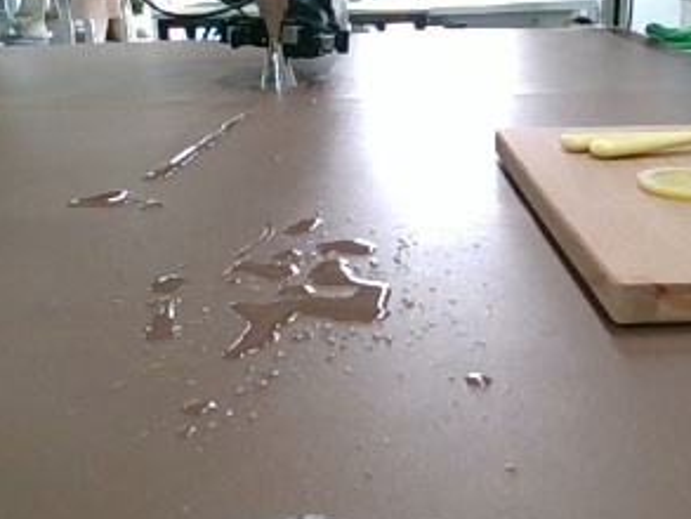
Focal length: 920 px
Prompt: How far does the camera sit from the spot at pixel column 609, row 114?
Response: 79.6 cm

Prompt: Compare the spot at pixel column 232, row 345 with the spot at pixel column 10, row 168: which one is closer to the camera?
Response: The spot at pixel column 232, row 345

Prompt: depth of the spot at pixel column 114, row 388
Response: 32.0 cm

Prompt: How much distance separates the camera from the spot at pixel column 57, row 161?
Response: 69.7 cm

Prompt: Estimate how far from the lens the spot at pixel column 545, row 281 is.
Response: 39.8 cm

